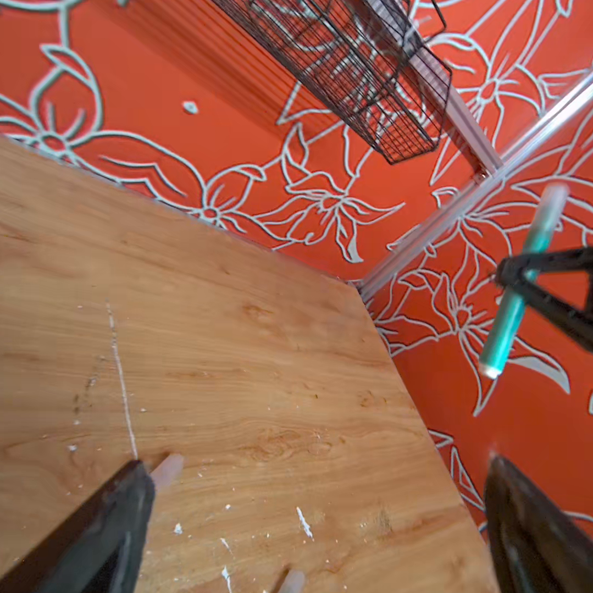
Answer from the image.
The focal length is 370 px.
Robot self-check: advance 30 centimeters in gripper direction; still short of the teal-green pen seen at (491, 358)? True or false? false
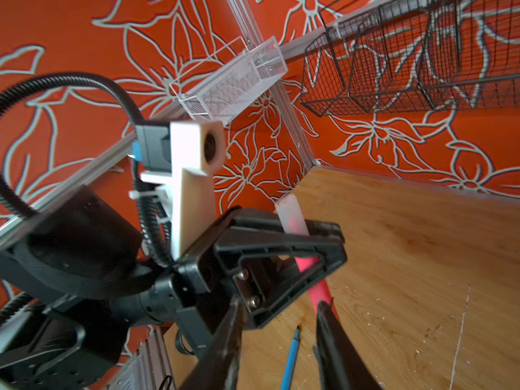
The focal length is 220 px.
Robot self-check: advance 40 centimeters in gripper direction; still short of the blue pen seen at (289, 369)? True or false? false
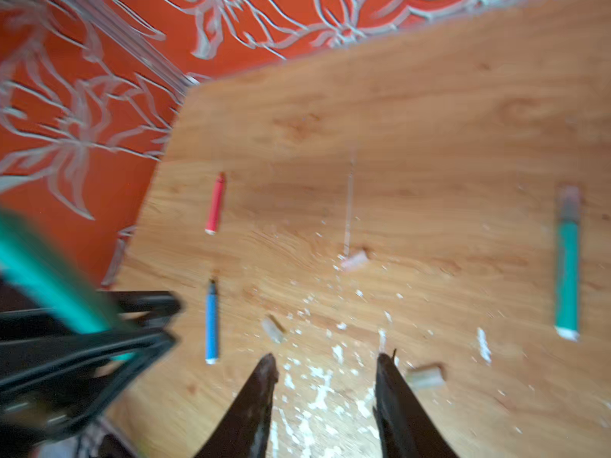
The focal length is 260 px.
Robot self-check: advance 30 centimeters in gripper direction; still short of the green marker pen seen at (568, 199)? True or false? false
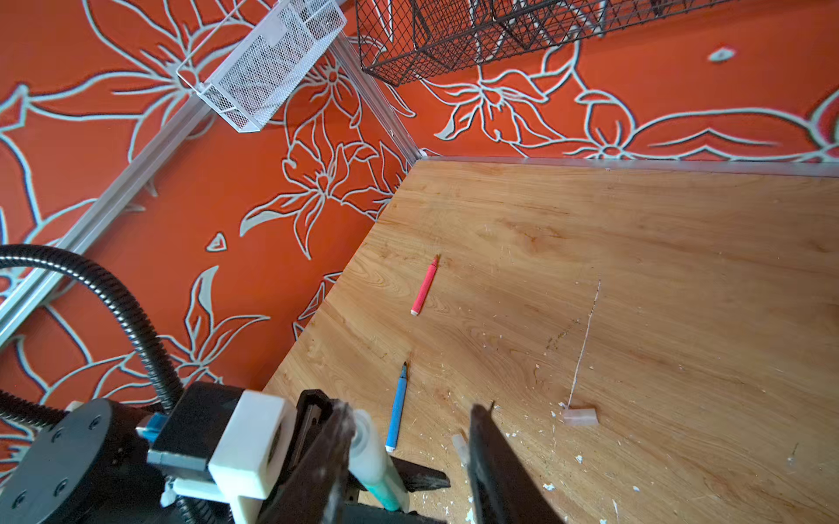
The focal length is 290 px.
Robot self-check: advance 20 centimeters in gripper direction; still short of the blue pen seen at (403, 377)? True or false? true
